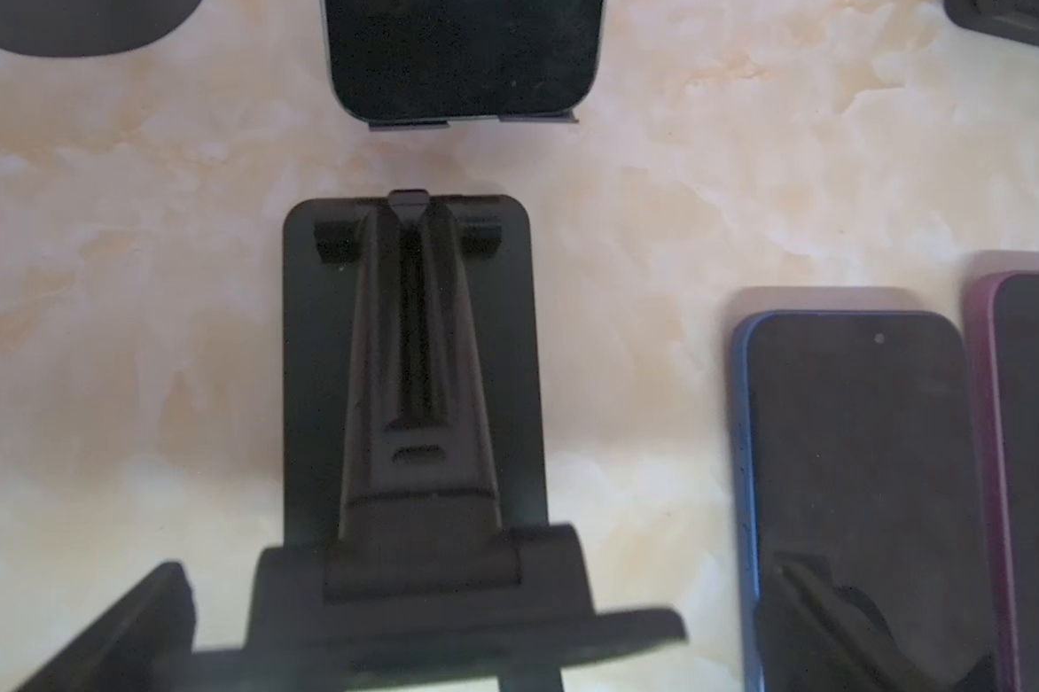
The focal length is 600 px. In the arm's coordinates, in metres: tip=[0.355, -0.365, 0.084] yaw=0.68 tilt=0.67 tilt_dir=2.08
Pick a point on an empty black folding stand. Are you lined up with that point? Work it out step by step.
Empty black folding stand: pixel (409, 390)
Where the gripper would land if lowered vertically: (467, 603)
Error right in the image: about -0.009 m
Error up in the image: about 0.030 m
Image right, in the arm's axes = (cos(yaw), sin(yaw)) = (cos(0.68), sin(0.68)) = (0.778, 0.629)
Image up, in the arm's axes = (-sin(yaw), cos(yaw)) = (-0.629, 0.778)
Move = error right * image right + error up * image up = -0.009 * (0.778, 0.629) + 0.030 * (-0.629, 0.778) = (-0.026, 0.018) m
Target = tip + move = (0.355, -0.365) + (-0.026, 0.018) = (0.329, -0.347) m
Length of the move = sqrt((-0.026)^2 + 0.018^2) = 0.032 m
Lined up (within 0.02 m)? 0.032 >= 0.02, so no
